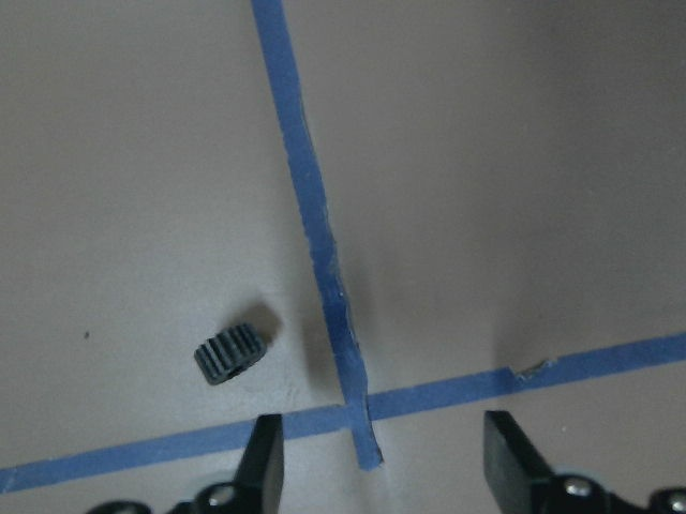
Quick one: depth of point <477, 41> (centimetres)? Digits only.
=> 16.3
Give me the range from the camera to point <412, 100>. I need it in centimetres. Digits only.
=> 16.6
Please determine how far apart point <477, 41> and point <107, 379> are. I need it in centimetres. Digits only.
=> 17.7
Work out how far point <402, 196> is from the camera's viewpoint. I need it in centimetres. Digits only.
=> 17.0
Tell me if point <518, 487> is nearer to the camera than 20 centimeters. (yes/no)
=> yes
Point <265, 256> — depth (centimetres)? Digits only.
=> 17.6
